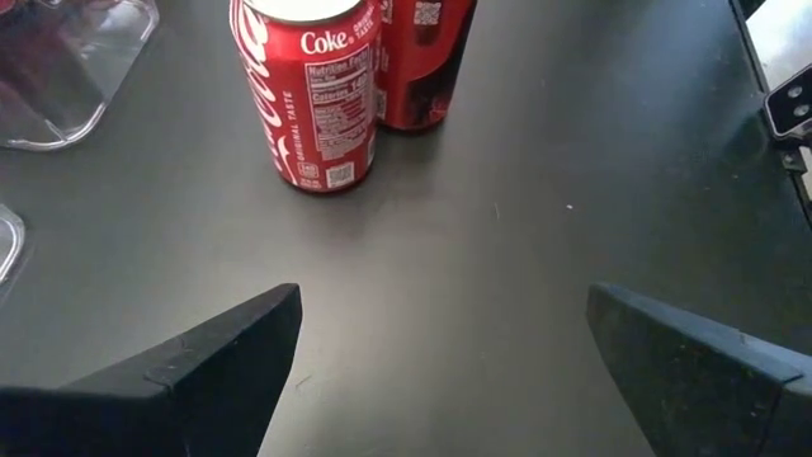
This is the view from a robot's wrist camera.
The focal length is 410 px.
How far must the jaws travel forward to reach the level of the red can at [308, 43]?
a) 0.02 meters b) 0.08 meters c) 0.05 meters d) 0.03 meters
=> b) 0.08 meters
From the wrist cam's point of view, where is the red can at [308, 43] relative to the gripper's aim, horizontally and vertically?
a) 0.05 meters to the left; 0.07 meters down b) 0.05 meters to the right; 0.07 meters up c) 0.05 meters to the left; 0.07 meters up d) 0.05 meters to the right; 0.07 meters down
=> c) 0.05 meters to the left; 0.07 meters up
